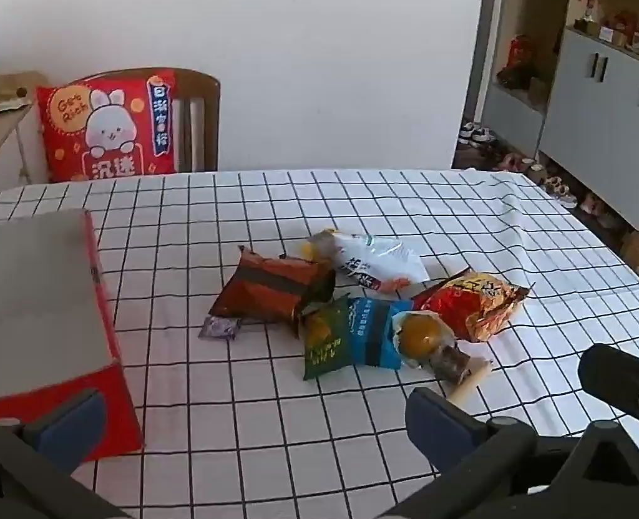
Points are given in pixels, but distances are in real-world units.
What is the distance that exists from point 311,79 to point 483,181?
0.688 m

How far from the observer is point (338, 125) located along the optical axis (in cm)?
137.8

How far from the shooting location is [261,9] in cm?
111.3

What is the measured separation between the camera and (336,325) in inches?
16.48

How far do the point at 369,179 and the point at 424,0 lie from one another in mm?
827

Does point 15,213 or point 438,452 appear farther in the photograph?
point 15,213

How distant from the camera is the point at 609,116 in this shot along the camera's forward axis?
2057 mm

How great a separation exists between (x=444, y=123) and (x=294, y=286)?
1.230 m

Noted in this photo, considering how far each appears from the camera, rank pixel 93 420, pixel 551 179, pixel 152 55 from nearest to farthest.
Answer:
pixel 93 420 < pixel 152 55 < pixel 551 179

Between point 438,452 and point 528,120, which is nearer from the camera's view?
point 438,452

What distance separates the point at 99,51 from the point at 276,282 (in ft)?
3.242

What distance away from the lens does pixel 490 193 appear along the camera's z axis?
75.4 centimetres

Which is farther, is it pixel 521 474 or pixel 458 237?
pixel 458 237

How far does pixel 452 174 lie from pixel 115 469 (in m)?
0.692

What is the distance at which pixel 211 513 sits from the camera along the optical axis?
0.294 meters

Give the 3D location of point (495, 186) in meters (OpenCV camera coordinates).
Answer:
(0.311, -0.128, 0.777)

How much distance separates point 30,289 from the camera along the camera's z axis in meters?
0.411

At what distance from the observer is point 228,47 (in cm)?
114.9

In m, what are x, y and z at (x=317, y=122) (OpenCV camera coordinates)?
(0.002, -0.407, 1.355)

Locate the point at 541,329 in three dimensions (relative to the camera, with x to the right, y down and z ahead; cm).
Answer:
(25.9, 7.7, 49.4)

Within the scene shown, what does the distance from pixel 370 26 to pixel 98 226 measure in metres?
1.011

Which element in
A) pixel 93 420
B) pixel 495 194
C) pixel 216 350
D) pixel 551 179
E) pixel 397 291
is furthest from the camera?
pixel 551 179

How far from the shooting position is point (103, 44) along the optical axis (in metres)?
1.040
